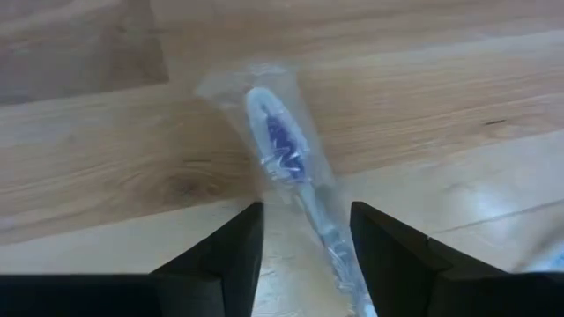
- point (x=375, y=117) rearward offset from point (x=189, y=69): 2.1 centimeters
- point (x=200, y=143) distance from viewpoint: 9.3 centimeters
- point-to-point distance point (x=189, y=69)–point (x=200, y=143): 2.3 centimeters
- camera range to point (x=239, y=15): 7.9 centimeters
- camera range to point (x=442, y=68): 10.1 centimeters
